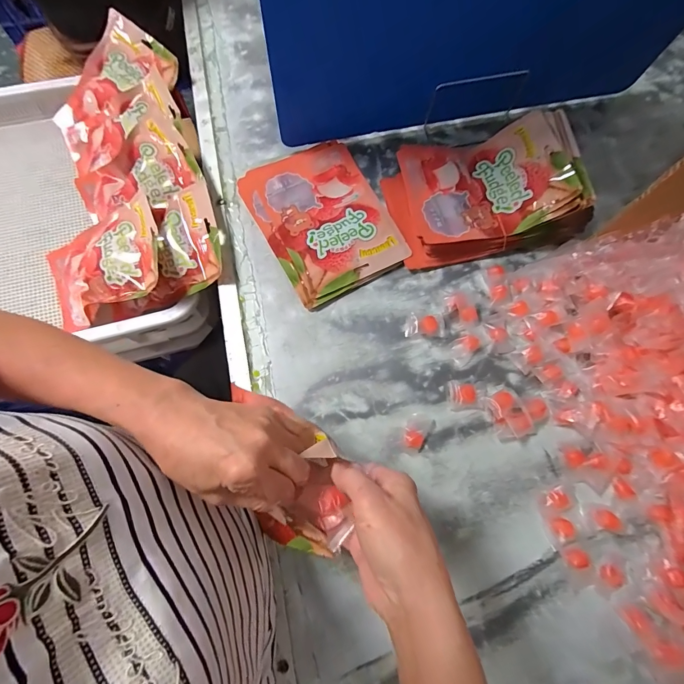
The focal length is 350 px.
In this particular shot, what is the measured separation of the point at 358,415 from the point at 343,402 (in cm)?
2.5

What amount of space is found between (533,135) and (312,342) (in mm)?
413

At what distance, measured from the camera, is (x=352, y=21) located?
18.16 inches

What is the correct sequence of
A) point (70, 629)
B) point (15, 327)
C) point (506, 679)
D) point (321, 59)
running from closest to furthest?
point (70, 629) → point (15, 327) → point (506, 679) → point (321, 59)

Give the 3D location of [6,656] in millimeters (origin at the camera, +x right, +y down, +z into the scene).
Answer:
(-143, 134, 150)

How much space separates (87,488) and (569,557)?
1.547ft

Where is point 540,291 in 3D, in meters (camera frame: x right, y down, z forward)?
(0.268, -0.069, 0.479)

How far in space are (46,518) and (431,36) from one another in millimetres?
713

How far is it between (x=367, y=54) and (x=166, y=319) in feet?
1.59

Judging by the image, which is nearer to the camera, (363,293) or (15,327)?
(15,327)

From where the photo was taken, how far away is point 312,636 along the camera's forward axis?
37.5cm

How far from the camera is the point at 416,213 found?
47.8cm

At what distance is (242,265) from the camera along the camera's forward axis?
49.5 cm

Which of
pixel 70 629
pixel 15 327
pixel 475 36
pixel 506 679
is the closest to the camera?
pixel 70 629

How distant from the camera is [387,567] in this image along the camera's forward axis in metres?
0.21

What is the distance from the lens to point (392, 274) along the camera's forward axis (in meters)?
0.50

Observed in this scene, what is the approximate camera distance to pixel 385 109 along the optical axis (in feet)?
2.07

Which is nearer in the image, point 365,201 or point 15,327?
point 15,327

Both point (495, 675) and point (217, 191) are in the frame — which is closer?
point (495, 675)

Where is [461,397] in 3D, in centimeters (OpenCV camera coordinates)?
(14.9, 6.9, 44.0)

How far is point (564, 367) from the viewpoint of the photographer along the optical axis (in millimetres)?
455

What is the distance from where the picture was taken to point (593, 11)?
21.30 inches

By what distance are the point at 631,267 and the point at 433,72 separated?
0.47m
